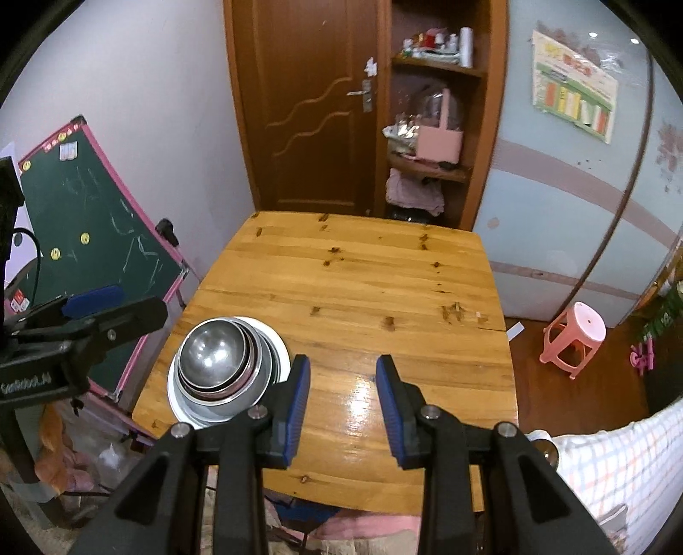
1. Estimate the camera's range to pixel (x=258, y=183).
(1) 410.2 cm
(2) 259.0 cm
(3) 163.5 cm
3
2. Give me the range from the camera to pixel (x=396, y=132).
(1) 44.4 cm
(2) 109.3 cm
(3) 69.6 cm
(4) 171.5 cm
2
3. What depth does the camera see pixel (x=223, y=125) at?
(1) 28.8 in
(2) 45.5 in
2
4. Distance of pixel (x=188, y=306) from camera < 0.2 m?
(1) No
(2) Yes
1
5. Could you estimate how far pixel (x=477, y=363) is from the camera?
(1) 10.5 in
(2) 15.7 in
2
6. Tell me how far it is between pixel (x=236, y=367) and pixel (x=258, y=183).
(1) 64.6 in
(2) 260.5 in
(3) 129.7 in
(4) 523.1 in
1
